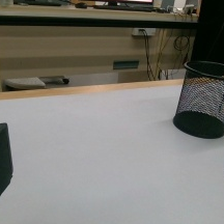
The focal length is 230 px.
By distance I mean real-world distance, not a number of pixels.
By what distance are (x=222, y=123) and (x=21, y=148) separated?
11.51 inches

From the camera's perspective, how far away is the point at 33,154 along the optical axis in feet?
0.91

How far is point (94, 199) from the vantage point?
0.22 metres

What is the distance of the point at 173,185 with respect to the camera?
10.05 inches

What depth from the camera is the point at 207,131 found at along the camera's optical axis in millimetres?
350

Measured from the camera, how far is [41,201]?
0.21 meters

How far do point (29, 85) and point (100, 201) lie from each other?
6.090 feet

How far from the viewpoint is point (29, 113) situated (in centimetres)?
37.4

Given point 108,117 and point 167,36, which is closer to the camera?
point 108,117

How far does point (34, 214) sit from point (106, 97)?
305 millimetres

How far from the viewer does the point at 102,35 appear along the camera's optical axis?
1.51 meters

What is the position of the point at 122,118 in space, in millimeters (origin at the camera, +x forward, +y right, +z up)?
(389, 18, -12)

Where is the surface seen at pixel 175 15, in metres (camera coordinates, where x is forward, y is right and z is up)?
(1.663, 0.453, 0.695)

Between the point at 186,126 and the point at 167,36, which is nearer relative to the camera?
the point at 186,126

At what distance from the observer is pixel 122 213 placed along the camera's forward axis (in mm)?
212

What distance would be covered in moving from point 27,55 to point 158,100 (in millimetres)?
1141

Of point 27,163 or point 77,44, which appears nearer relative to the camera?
point 27,163

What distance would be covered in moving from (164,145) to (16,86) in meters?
1.84

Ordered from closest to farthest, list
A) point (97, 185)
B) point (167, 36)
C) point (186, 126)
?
point (97, 185)
point (186, 126)
point (167, 36)

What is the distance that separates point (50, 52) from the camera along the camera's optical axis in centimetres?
142.5

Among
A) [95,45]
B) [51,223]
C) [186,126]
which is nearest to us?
[51,223]

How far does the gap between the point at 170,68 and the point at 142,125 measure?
1.59 m

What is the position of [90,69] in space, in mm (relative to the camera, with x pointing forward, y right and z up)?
(1600, -154, 305)
